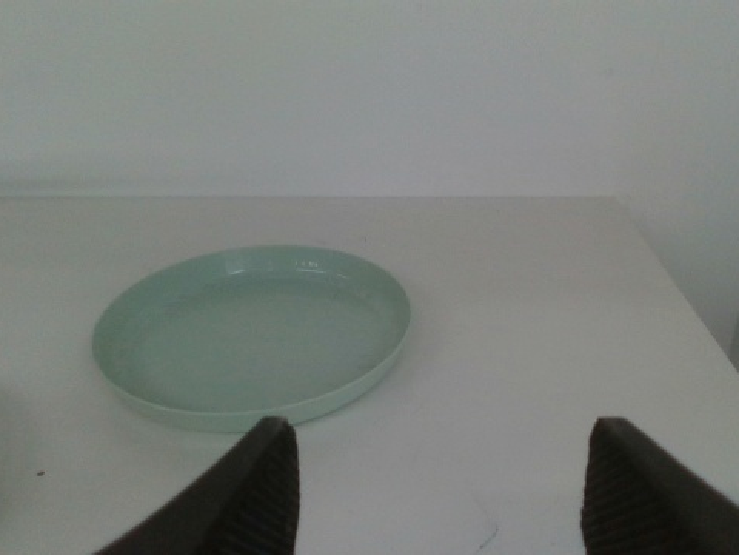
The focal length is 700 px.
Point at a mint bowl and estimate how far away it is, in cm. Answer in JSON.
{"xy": [251, 335], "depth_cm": 44.5}
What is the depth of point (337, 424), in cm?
37.3
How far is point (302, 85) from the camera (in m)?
0.60
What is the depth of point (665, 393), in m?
0.40
